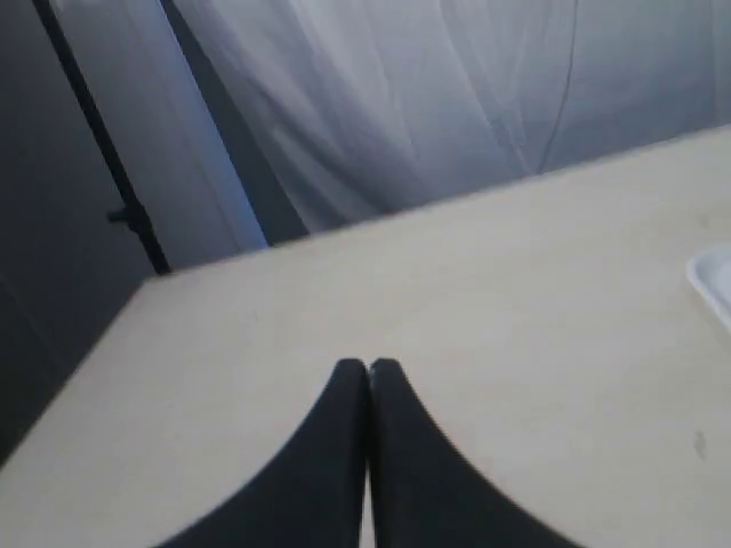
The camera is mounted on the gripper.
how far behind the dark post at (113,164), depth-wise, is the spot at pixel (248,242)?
~25.5cm.

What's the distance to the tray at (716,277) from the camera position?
~42.6cm.

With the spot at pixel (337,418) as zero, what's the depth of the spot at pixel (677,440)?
~23.5cm.

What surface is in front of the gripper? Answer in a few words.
A pale beige tabletop

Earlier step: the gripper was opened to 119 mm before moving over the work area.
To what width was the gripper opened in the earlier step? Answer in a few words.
119 mm

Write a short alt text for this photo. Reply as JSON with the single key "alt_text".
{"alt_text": "Dark gripper fingers over a mostly empty pale tabletop, with a grey sheet hanging behind"}

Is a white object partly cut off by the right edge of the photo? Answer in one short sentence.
Yes, a white object is cut off by the right edge.

